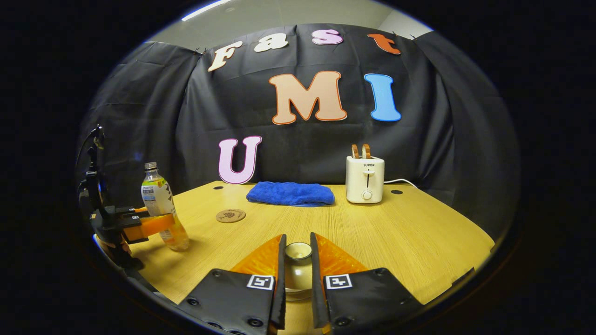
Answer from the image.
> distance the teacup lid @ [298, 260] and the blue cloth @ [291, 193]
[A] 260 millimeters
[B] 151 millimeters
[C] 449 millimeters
[C] 449 millimeters
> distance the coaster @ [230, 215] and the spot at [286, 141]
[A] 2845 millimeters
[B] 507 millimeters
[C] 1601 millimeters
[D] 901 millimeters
[B] 507 millimeters
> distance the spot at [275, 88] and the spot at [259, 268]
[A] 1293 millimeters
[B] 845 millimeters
[B] 845 millimeters
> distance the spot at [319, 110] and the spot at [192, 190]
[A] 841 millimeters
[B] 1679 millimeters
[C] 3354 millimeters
[A] 841 millimeters
